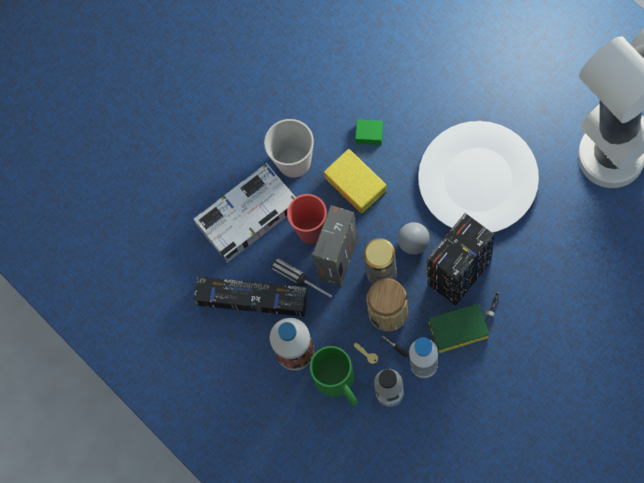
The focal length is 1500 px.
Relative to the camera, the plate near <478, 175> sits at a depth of 2.69 metres.
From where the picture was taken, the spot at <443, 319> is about 2.60 metres away.
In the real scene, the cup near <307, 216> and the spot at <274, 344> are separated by 0.28 metres, point to point.
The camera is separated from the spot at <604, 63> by 2.26 metres.
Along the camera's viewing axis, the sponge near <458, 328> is 2.59 metres out.
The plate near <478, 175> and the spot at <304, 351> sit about 0.47 metres from each other.
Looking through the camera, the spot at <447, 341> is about 2.59 metres away.
